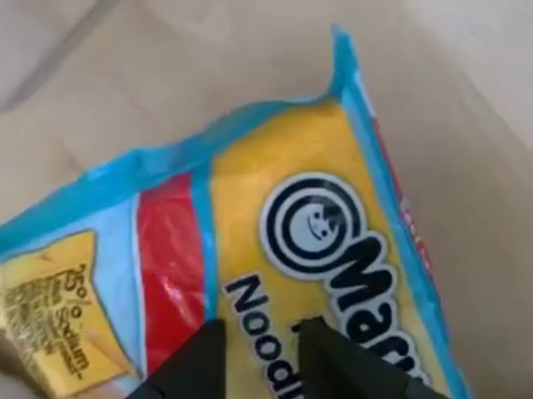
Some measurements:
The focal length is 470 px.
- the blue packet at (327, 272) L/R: right
